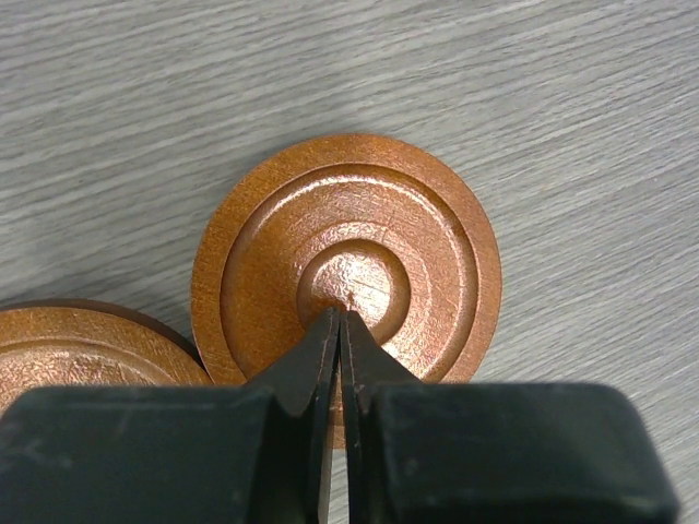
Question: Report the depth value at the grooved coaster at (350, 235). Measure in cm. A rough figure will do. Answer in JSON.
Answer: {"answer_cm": 14}

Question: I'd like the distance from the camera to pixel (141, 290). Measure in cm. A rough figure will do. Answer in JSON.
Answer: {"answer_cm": 14}

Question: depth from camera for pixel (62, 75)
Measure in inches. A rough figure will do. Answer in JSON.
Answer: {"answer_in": 5}

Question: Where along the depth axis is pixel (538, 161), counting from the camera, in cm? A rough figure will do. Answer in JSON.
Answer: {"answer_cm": 17}

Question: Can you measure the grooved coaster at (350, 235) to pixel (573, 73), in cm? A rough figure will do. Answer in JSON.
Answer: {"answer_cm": 11}

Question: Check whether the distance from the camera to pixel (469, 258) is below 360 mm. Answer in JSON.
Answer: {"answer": true}

